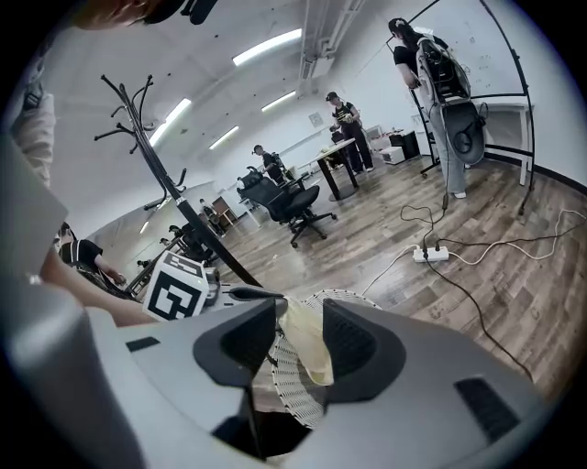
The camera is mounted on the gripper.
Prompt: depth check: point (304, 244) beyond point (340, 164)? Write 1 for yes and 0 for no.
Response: 0

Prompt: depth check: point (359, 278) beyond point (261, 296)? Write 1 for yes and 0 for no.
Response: 1

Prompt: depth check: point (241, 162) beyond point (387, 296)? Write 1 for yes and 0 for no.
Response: 1

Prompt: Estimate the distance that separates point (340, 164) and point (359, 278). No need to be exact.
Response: 4.1 m.

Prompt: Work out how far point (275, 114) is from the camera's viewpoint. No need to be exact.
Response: 4.2 m.

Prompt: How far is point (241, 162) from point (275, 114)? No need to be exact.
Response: 2.3 m.

